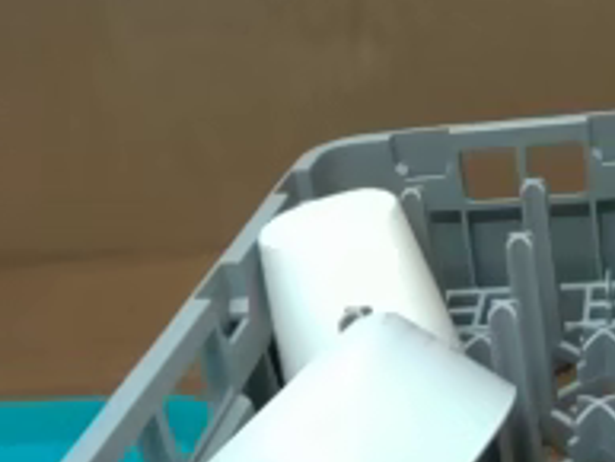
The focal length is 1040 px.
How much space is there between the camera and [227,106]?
0.655m

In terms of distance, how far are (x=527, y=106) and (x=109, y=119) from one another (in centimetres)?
26.6

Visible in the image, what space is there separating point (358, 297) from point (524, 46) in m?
0.266

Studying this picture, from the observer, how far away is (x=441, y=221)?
0.506 m

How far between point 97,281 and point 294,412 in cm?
44.0

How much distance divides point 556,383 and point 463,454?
0.668ft

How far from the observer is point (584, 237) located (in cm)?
48.8

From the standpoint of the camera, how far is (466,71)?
60.4cm

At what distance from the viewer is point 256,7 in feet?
2.042

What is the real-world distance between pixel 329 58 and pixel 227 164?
0.330 feet

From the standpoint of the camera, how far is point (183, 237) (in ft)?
2.312

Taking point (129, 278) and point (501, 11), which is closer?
point (501, 11)

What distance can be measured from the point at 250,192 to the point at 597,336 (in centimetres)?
30.9

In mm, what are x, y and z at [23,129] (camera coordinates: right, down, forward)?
(-181, -66, 704)

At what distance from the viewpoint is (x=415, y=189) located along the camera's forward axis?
0.501 metres

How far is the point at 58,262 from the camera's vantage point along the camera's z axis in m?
0.733

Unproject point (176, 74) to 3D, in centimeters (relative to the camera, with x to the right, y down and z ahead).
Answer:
(-7.8, -9.6, 65.5)

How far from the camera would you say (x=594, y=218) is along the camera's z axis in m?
0.480

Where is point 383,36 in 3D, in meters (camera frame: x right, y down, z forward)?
(0.047, -0.113, 0.608)

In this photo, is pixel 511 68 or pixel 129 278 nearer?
pixel 511 68
